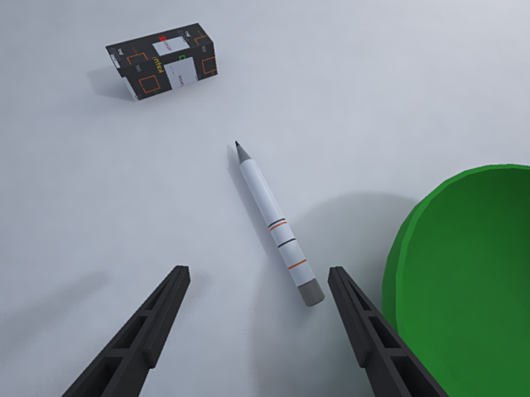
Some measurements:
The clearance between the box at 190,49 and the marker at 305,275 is 9.0 cm.
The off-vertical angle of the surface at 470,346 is 90°.
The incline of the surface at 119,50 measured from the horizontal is 0°.
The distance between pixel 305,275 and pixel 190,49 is 21.3 cm.
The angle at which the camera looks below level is 67°.
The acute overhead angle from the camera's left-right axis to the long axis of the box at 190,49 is 32°.
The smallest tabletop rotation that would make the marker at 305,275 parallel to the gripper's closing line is 65°.
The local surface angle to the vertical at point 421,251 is 58°.
